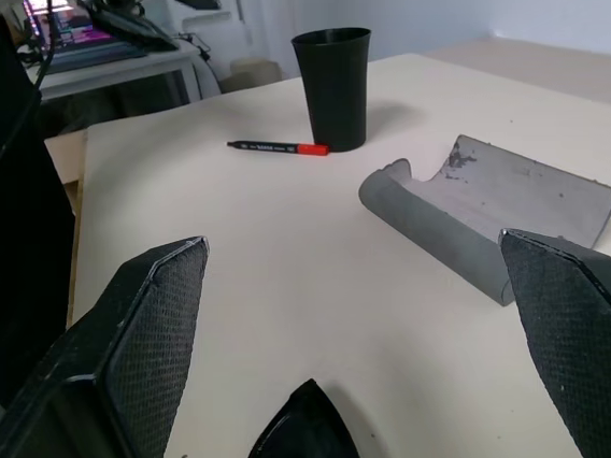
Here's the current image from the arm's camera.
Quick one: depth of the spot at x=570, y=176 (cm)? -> 29.1 centimeters
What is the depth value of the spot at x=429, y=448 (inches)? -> 7.3 inches
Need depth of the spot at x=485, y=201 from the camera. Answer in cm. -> 34.4 centimeters
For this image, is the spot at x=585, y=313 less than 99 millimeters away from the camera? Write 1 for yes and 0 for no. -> 1
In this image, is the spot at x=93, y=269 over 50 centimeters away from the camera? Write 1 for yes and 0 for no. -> 0
